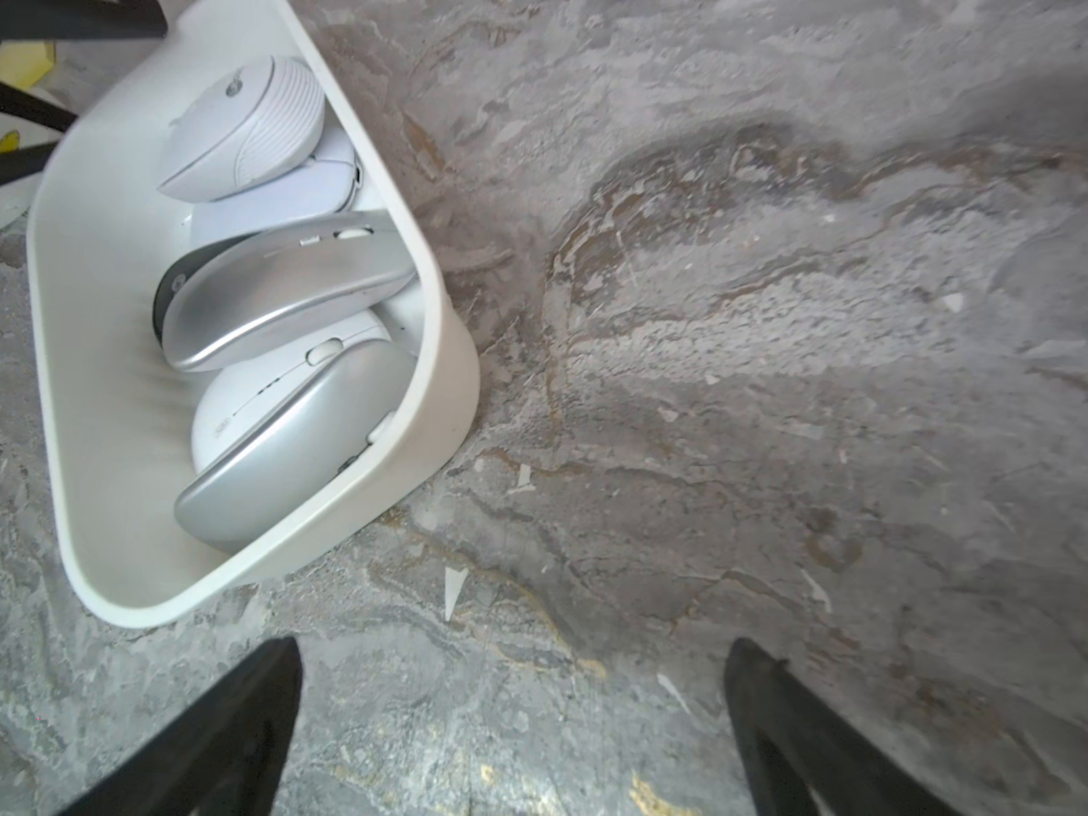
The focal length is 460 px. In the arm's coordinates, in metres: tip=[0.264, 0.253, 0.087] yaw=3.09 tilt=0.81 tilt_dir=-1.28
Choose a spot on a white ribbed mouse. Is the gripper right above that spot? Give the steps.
White ribbed mouse: at (246, 130)
Going straight down, the gripper lands at: (586, 614)
Gap right in the picture ≈ -0.126 m
Gap up in the picture ≈ 0.182 m
Picture right, in the arm's axes = (cos(yaw), sin(yaw)) = (cos(3.09), sin(3.09)) = (-0.999, 0.052)
Picture up, in the arm's axes = (-sin(yaw), cos(yaw)) = (-0.052, -0.999)
Move = gap right × picture right + gap up × picture up = -0.126 × (-0.999, 0.052) + 0.182 × (-0.052, -0.999) = (0.116, -0.188) m
Target = tip + move = (0.264, 0.253) + (0.116, -0.188) = (0.380, 0.065) m
Distance to move = √(0.116² + (-0.188)²) = 0.221 m
Lined up (within 0.02 m)? 0.221 ≥ 0.02, so no
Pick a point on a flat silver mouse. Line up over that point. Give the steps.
Flat silver mouse: at (281, 297)
Going straight down, the gripper lands at: (586, 614)
Gap right in the picture ≈ -0.094 m
Gap up in the picture ≈ 0.102 m
Picture right, in the arm's axes = (cos(yaw), sin(yaw)) = (cos(3.09), sin(3.09)) = (-0.999, 0.052)
Picture up, in the arm's axes = (-sin(yaw), cos(yaw)) = (-0.052, -0.999)
Move = gap right × picture right + gap up × picture up = -0.094 × (-0.999, 0.052) + 0.102 × (-0.052, -0.999) = (0.089, -0.107) m
Target = tip + move = (0.264, 0.253) + (0.089, -0.107) = (0.353, 0.146) m
Distance to move = √(0.089² + (-0.107)²) = 0.139 m
Lined up before the move (within 0.02 m)? 0.139 ≥ 0.02, so no
